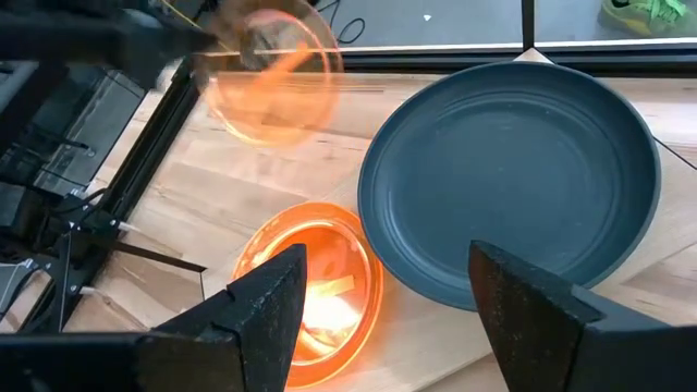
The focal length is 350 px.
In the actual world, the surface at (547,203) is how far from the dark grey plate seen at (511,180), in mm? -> 31 millimeters
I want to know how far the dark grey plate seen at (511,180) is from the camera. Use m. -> 0.264 meters
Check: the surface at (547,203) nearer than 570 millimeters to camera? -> Yes
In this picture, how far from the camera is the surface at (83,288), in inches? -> 21.1 inches
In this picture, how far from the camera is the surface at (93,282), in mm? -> 554 millimeters
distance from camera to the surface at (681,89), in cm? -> 28.8 centimeters
